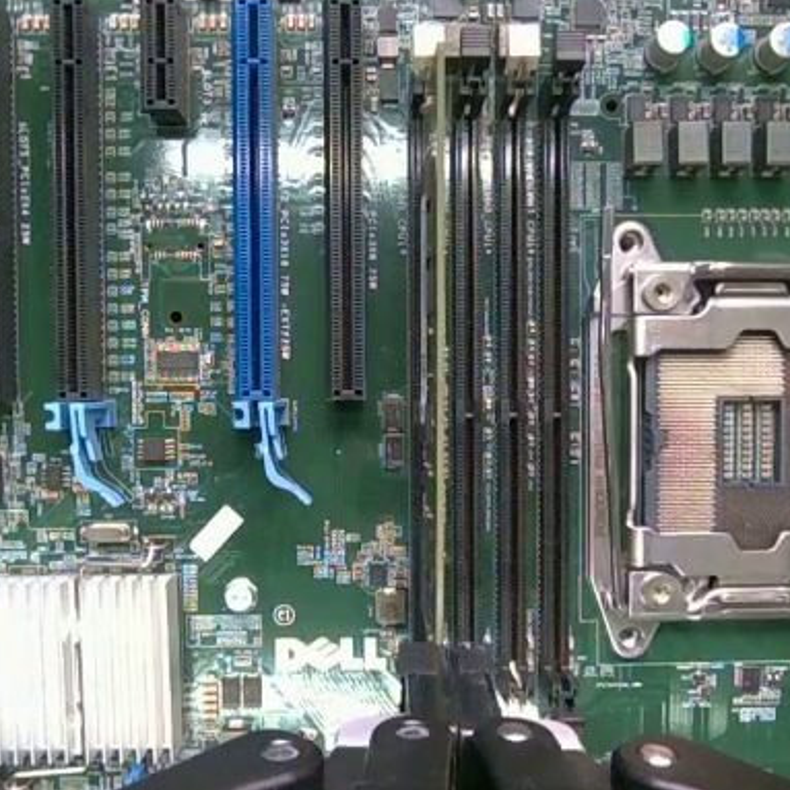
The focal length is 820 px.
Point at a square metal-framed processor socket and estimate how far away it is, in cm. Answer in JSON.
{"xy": [743, 477], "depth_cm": 19.1}
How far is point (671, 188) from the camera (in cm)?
19.1
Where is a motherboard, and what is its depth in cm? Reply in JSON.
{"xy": [413, 277], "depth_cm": 19.0}
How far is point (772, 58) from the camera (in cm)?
18.5
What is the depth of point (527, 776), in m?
0.097
